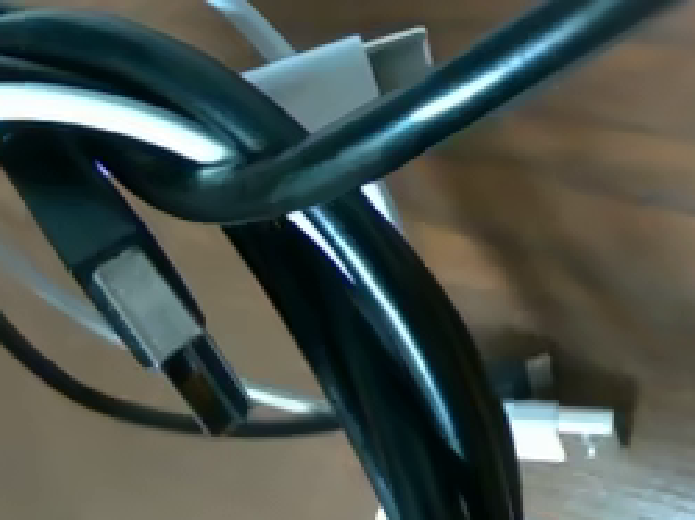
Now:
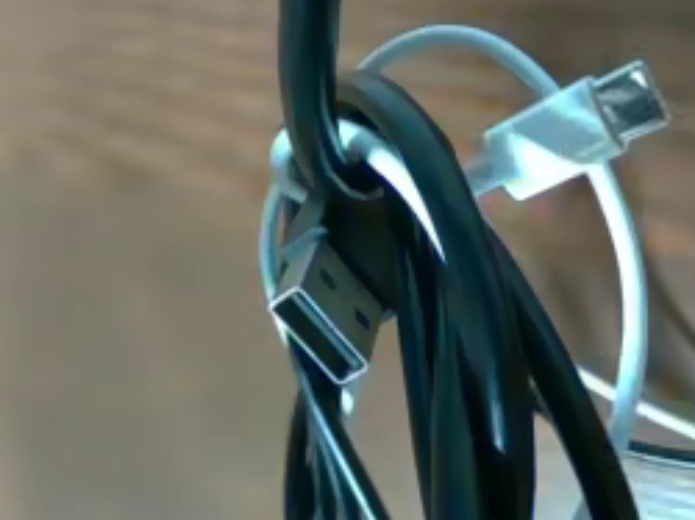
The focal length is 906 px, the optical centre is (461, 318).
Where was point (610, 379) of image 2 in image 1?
hidden
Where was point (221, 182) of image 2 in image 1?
hidden
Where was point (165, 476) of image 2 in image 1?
out of view
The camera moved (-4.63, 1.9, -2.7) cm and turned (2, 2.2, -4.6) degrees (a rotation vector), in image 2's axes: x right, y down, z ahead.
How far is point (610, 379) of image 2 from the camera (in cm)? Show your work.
Match in image 1: hidden, so can't triangulate
Depth ~ 24.3 cm
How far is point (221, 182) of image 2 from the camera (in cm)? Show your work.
Match in image 1: hidden, so can't triangulate
Depth ~ 33.5 cm
